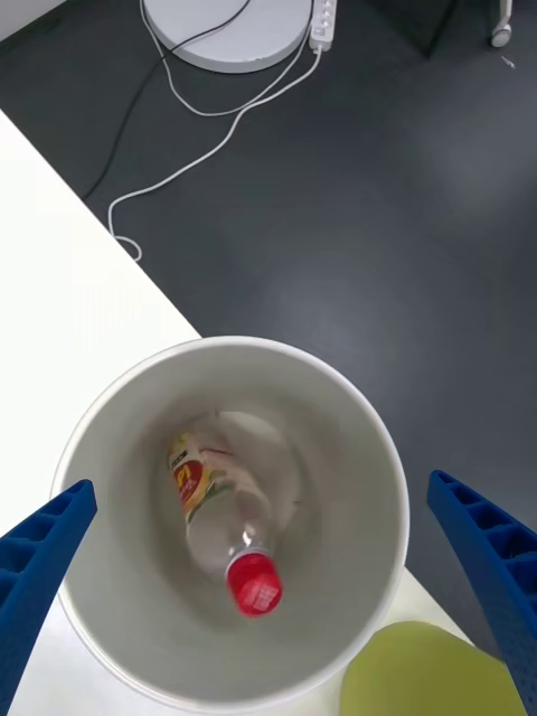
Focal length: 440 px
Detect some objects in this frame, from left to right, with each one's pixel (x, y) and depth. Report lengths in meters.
- white round base: [267, 31]; 1.421 m
- white power strip: [323, 16]; 1.448 m
- white bucket: [331, 468]; 0.352 m
- yellow-green round object: [412, 668]; 0.363 m
- caster wheel: [500, 38]; 1.520 m

